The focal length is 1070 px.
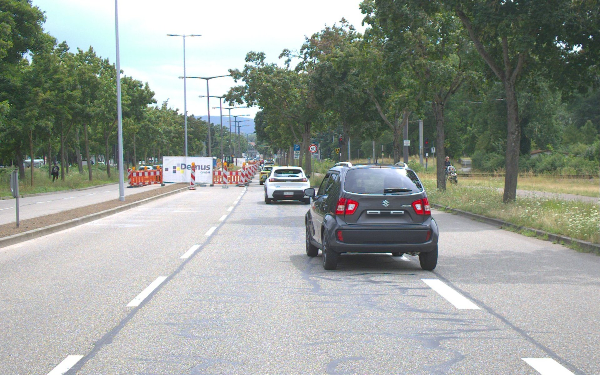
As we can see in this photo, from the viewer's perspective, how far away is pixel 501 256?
1848 cm

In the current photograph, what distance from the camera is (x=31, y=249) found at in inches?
755

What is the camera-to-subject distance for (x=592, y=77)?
104 ft

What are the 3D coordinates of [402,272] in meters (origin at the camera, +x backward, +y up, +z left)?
(-15.54, -1.28, -1.52)

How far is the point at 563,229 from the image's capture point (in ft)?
73.5

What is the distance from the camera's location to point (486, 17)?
1185 inches

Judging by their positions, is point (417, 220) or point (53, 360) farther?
point (417, 220)

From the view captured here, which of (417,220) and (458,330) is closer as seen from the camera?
(458,330)

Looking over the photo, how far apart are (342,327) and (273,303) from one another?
1.70 m

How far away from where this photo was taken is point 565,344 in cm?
931

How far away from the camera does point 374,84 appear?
5640 centimetres

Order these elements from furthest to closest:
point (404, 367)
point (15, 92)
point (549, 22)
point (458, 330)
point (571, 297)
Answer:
point (15, 92) > point (549, 22) > point (571, 297) > point (458, 330) > point (404, 367)

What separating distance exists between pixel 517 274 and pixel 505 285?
1412 mm

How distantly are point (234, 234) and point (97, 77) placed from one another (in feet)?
180

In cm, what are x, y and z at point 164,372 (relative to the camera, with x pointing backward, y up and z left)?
(-788, -138, 98)

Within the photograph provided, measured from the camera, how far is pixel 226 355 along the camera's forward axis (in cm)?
875

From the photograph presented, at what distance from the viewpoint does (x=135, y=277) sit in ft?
47.2

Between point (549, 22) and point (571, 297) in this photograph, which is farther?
point (549, 22)

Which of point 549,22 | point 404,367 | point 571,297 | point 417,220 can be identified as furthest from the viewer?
point 549,22

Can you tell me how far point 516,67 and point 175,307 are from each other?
73.9 ft

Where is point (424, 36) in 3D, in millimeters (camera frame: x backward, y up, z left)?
(-41555, 5674, -4914)

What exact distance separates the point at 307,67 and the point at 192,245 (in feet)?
193

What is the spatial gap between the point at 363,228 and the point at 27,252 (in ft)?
22.1
